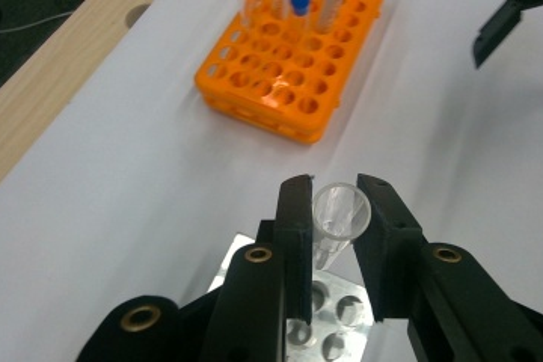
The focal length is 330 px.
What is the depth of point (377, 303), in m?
0.082
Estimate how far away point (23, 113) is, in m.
0.348
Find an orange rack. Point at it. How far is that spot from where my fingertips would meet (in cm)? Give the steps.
Where the fingertips would meet: at (331, 202), depth ≈ 11.4 cm
Orange rack: at (270, 77), depth ≈ 29.6 cm
Forward = object depth − fingertip depth = 29.6 − 11.4 = 18.2 cm
Right of the fingertips ≈ -3.9 cm
Down from the fingertips ≈ -10.1 cm
Distance = √(forward² + right² + down²) = √(18.2² + (-3.9)² + (-10.1)²) = 21.2 cm
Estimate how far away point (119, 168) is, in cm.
30.8
